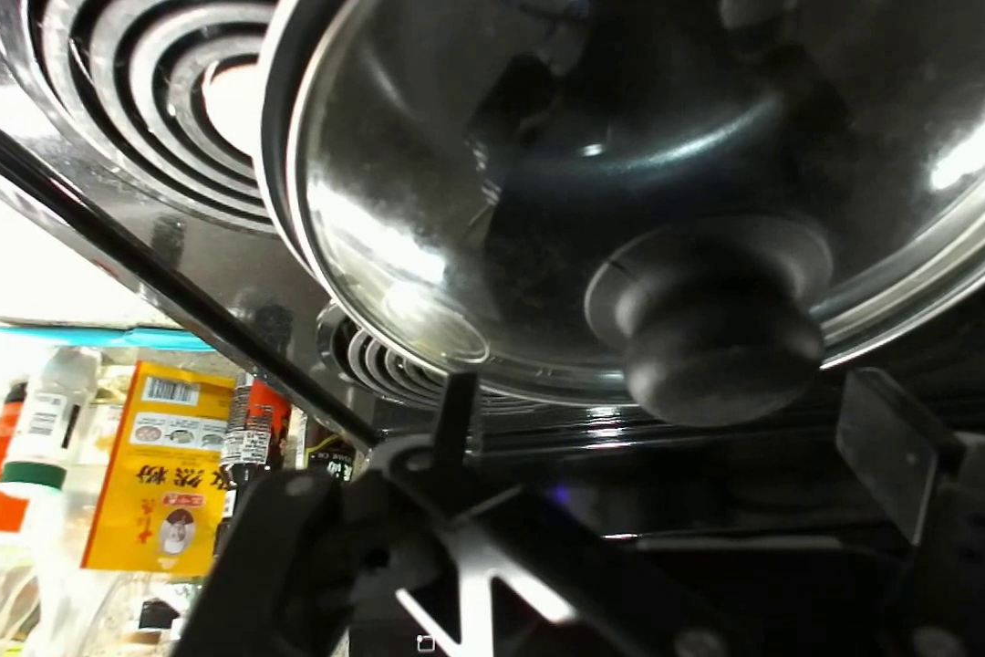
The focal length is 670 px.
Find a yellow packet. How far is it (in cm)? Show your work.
Pixel: (159, 505)
Opposite edges: (144, 570), (186, 371)
Span in pixels = sqrt((186 - 144)^2 + (570 - 371)^2) = 203 px
Actual span: about 16.4 cm
Distance from the camera = focal length * actual span / span in pixels = 670 * 16.4 / 203 = 54.1 cm
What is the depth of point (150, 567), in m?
0.522
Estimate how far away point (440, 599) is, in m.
0.112
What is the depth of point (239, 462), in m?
0.538
